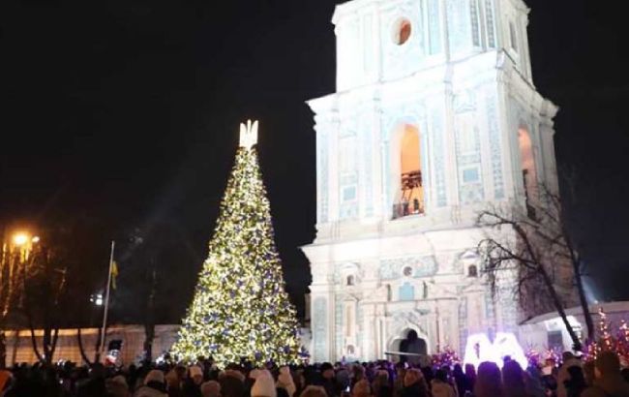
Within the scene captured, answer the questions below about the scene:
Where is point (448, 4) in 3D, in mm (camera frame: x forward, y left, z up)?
(31188, -7104, 10284)

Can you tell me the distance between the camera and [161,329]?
35.8m

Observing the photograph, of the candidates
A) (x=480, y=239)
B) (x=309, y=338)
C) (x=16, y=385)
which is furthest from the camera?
(x=309, y=338)

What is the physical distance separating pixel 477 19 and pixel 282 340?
18990mm

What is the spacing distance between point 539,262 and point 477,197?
5559 mm

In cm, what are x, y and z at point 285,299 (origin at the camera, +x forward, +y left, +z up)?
(2484, 121, -427)

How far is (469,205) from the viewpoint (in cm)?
2761

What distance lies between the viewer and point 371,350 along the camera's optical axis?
91.9 feet

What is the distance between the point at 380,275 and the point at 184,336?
1029 cm

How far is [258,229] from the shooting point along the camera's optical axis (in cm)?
2517

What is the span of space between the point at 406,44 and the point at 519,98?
264 inches

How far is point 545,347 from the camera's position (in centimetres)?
2412

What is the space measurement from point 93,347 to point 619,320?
1155 inches

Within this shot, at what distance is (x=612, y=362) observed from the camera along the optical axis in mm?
6258

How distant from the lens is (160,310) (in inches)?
1617

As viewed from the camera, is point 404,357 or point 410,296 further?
point 410,296

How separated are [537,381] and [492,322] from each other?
1778 centimetres

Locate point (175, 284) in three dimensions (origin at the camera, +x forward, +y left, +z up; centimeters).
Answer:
(4116, 971, -599)

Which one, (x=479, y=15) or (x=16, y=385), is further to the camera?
(x=479, y=15)

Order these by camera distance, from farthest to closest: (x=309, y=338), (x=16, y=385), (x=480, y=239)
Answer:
(x=309, y=338) > (x=480, y=239) > (x=16, y=385)

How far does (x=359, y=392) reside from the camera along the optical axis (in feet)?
22.4

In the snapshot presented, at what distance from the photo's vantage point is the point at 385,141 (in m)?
31.3

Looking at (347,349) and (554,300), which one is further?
(347,349)
